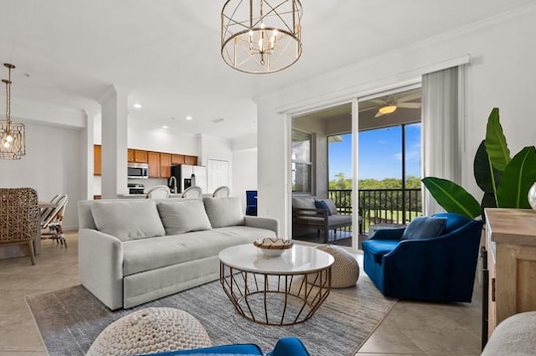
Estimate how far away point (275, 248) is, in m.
2.058
